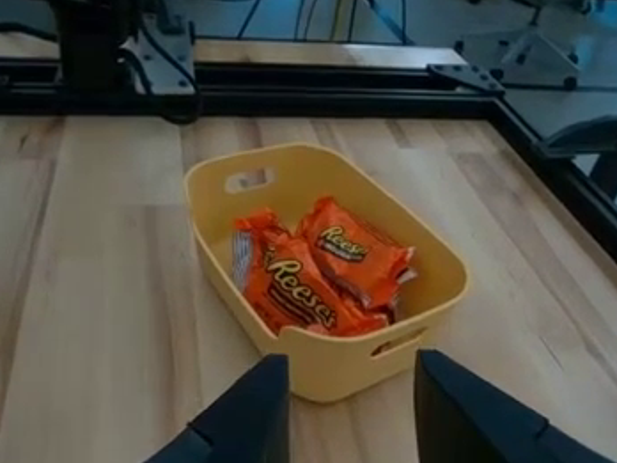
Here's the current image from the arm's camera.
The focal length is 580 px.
1. How far must I translate sideways so my jaws align with the yellow bin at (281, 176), in inches? Tell me briefly.
Maybe 0.5 in to the left.
2. What is the remaining forward travel for the fingers to reach the yellow bin, in inches? Tell me briefly.
Still 10.5 in.
